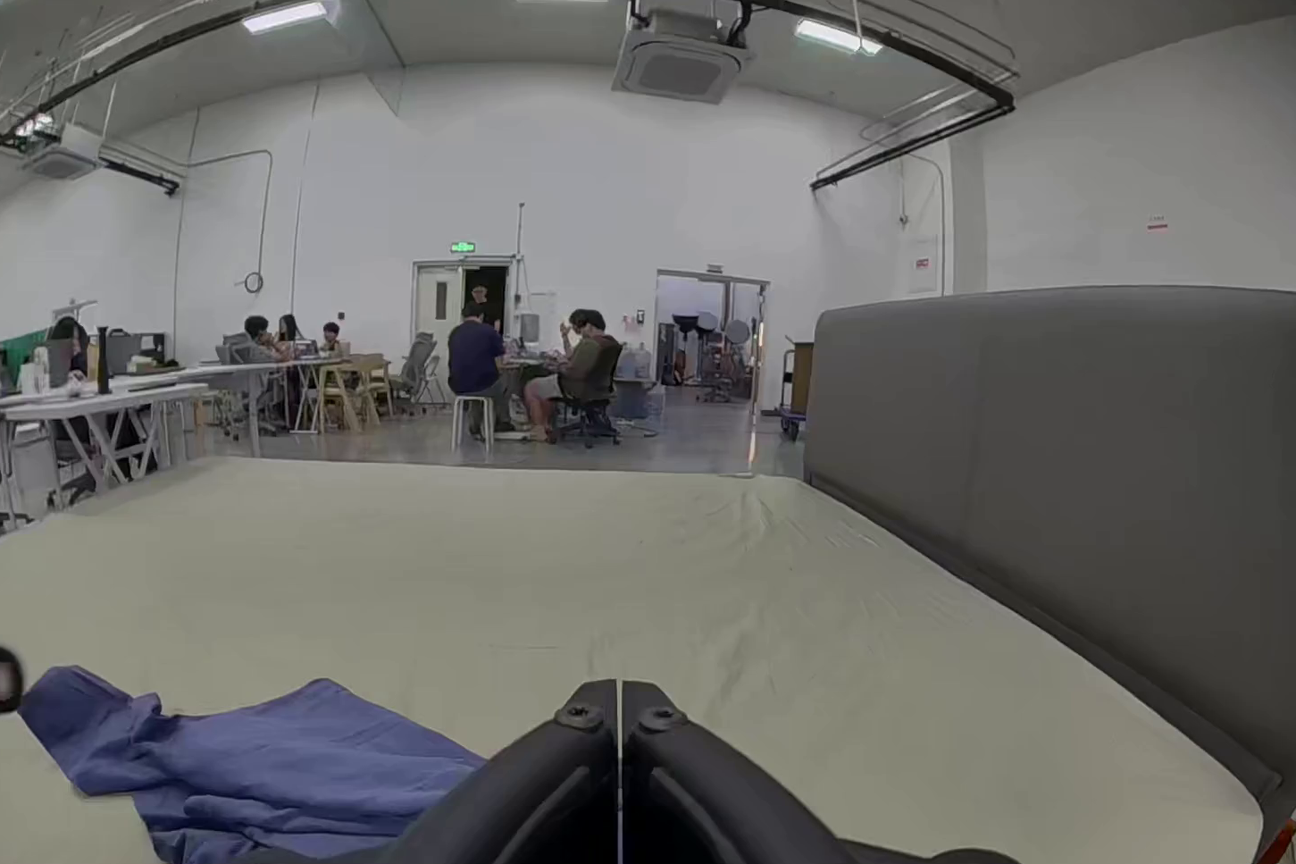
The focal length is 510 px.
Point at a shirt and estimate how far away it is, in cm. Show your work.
Position in the image: (477, 346)
Edge pixels: (475, 322), (475, 393)
Size in the image = 393 - 322 = 71 px
Physical size ~ 58.8 cm
Depth = focal length * physical size / size in the image = 510 * 58.8 / 71 = 422.4 cm
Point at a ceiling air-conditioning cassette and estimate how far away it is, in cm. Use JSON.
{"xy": [673, 55], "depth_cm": 315.3}
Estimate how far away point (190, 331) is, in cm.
604.6
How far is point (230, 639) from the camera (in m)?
0.476
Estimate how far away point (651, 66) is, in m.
3.335
